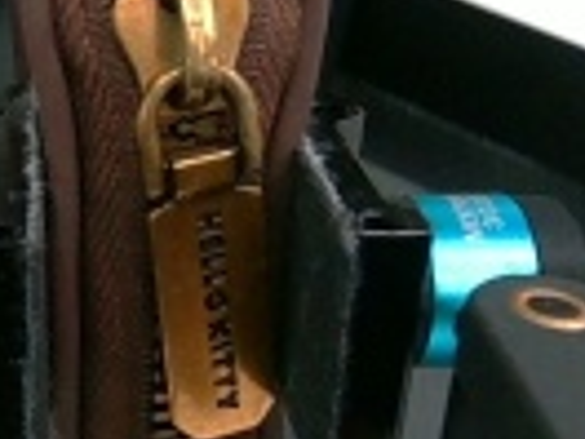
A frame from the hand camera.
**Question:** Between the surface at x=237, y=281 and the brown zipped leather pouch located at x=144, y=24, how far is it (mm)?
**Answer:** Approximately 27 mm

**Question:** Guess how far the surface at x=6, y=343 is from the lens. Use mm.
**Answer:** Approximately 81 mm

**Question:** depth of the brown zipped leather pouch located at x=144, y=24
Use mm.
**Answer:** Approximately 81 mm

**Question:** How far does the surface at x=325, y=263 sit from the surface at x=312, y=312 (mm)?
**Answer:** Approximately 6 mm

